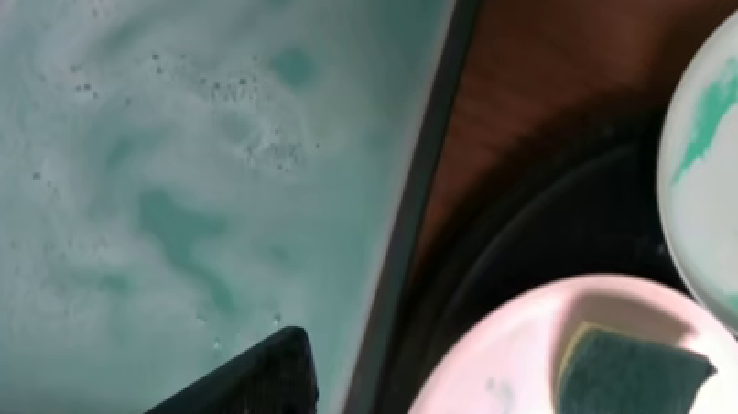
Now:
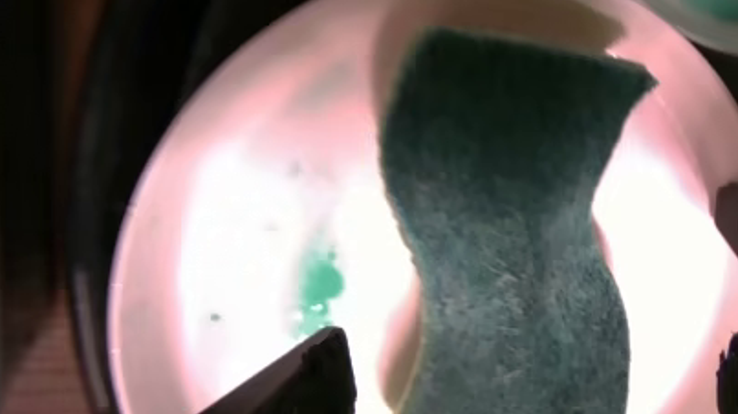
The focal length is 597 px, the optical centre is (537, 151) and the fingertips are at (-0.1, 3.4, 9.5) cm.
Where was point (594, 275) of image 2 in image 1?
out of view
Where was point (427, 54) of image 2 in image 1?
[593, 346]
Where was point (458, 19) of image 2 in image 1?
[605, 317]
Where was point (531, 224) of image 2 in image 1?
out of view
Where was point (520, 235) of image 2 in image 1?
out of view
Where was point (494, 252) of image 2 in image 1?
out of view
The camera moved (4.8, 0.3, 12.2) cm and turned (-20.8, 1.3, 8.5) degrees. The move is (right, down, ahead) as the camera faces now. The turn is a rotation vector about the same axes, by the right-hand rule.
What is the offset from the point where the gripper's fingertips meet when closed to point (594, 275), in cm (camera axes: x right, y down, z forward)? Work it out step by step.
Match in image 1: out of view, so can't triangulate
Depth ≈ 15.9 cm
Right of the camera = (x − centre x) × depth / focal length = (594 − 537) × 15.9 / 597 = 1.5 cm
Down from the camera = (y − centre y) × depth / focal length = (275 − 151) × 15.9 / 597 = 3.3 cm
From the fingertips = (right, down, depth) − fingertips = (1.5, 3.3, 15.9) − (-0.1, 3.4, 9.5) = (1.6, -0.1, 6.4) cm
Between the fingers? no
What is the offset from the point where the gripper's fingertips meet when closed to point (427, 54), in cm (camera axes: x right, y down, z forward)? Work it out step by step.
Match in image 1: (593, 346)
Lens distortion: small
With the camera's turn undone = (593, 346) rotated by (20.8, -1.3, -8.5) degrees = (588, 115)
Shift in x = 588 − 427 = 161 px
Pixels from centre = 588 − 537 = 51 px
Depth = (focal length × move right − pixels from centre × move ahead) / shift = (597 × 4.8 − 51 × 12.2) / 161 = (2865.6 − 622.2) / 161 = 2243.4 / 161 = 13.9 cm
Right of the camera = (x − centre x) × depth / focal length = (427 − 537) × 13.9 / 597 = -2.6 cm
Down from the camera = (y − centre y) × depth / focal length = (54 − 151) × 13.9 / 597 = -2.3 cm
From the fingertips = (right, down, depth) − fingertips = (-2.6, -2.3, 13.9) − (-0.1, 3.4, 9.5) = (-2.5, -5.7, 4.4) cm
Between the fingers? no
